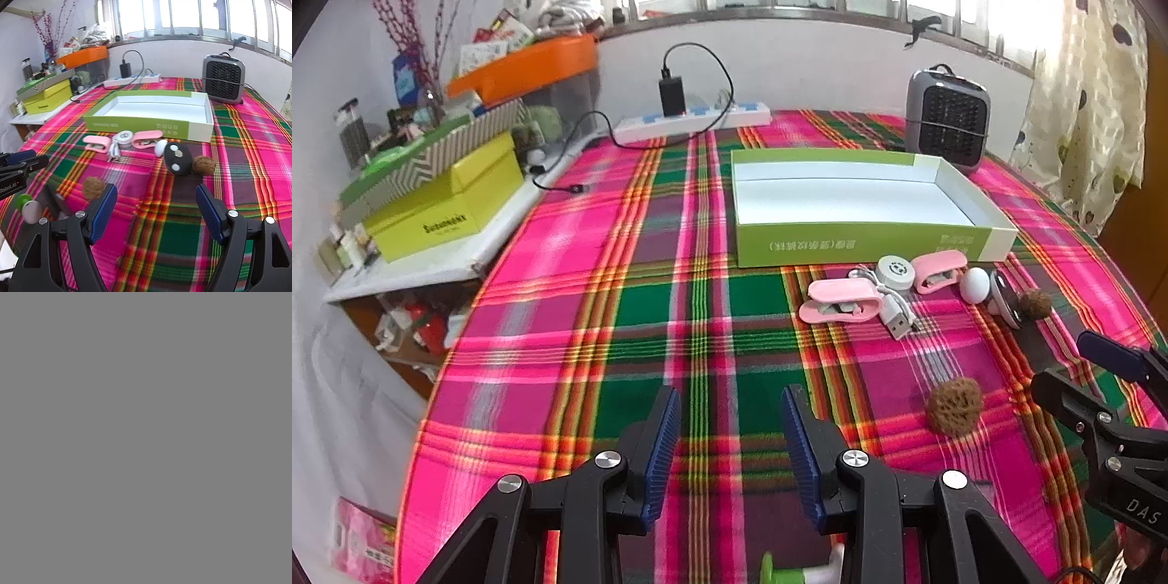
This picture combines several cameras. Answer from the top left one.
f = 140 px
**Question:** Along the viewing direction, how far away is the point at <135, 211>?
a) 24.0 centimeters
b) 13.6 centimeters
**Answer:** b)

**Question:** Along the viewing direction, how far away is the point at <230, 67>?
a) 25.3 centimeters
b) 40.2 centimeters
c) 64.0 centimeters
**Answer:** a)

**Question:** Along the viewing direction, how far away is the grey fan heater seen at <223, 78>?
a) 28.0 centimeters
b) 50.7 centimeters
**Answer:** a)

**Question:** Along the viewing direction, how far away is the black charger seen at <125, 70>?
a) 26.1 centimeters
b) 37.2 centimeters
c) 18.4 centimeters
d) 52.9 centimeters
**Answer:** d)

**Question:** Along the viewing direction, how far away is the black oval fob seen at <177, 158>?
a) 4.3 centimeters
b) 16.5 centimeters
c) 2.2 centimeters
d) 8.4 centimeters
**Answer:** b)

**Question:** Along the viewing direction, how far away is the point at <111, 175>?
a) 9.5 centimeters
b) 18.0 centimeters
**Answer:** b)

